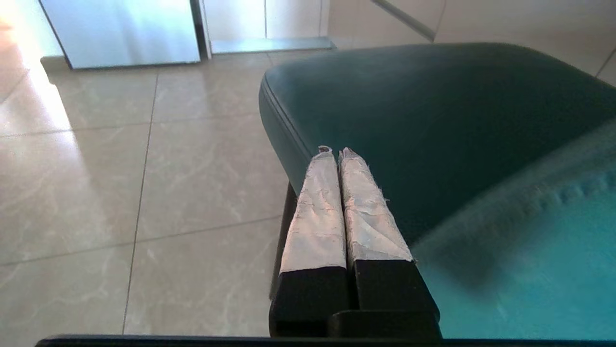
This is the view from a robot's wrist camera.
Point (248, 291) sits 778mm from the camera.
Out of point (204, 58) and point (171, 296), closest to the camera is point (171, 296).
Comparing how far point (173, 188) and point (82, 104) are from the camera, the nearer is point (173, 188).
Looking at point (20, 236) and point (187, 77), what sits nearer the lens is point (20, 236).
